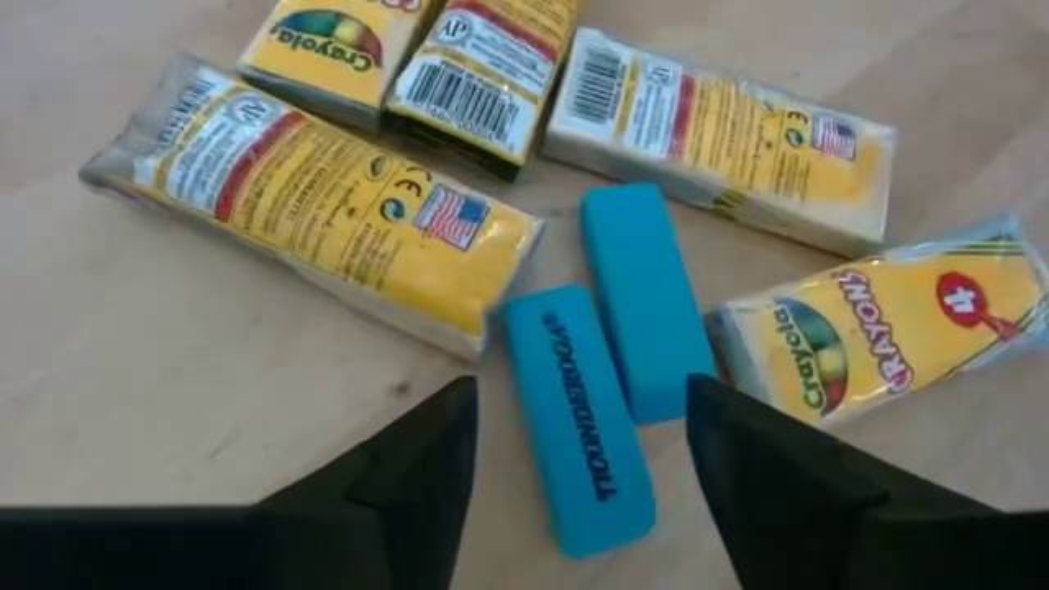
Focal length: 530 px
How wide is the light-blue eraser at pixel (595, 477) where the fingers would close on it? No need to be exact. 2 centimetres
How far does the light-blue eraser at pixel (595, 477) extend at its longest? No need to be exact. 5 centimetres
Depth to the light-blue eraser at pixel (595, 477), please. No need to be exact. 11 centimetres
